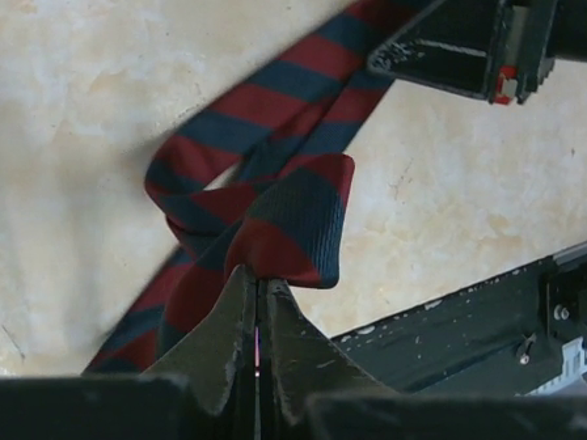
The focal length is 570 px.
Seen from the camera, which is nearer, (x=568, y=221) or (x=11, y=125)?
(x=11, y=125)

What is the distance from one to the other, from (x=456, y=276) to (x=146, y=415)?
429mm

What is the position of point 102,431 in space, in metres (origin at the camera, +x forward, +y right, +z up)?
(0.031, -0.011, -0.012)

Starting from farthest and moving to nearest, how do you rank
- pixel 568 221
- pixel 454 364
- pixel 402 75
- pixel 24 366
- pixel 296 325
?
pixel 568 221 → pixel 454 364 → pixel 402 75 → pixel 24 366 → pixel 296 325

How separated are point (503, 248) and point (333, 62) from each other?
22.4 centimetres

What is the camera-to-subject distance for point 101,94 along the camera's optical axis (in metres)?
0.27

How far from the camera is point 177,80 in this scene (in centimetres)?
29.4

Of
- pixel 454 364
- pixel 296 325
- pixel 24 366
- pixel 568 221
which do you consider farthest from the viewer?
pixel 568 221

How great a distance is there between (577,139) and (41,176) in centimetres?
43.4

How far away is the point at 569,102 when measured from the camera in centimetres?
48.2

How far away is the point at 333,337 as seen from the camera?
38.1 centimetres

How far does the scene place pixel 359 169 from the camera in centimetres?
37.1

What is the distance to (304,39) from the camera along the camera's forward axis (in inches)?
13.00

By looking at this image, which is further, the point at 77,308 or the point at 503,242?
the point at 503,242

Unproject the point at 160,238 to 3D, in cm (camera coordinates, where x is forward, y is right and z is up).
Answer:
(30.3, -7.2, -1.0)

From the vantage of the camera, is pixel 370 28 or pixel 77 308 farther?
pixel 370 28

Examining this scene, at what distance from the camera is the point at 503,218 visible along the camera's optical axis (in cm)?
45.8

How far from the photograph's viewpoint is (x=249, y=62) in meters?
0.32

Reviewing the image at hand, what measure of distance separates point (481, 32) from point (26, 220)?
25.3 centimetres

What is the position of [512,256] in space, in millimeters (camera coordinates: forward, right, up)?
(473, 178, -29)

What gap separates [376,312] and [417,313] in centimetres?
3.8

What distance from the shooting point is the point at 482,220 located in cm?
44.5

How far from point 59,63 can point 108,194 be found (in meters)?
0.07
